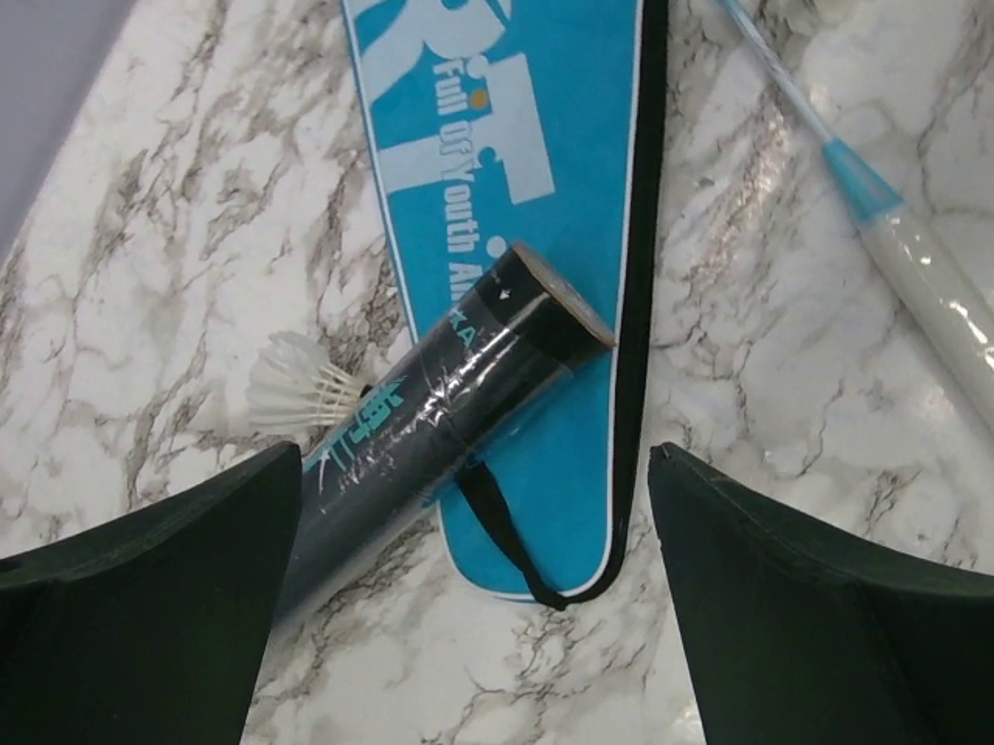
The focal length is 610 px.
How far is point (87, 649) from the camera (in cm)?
7.2
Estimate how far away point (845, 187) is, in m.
0.295
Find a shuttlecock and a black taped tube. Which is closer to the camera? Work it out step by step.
Shuttlecock: pixel (298, 391), depth ≈ 34.9 cm
Black taped tube: pixel (519, 332), depth ≈ 26.6 cm
Compare the depths: 26.6 < 34.9
Answer: black taped tube
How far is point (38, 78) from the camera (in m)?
0.443
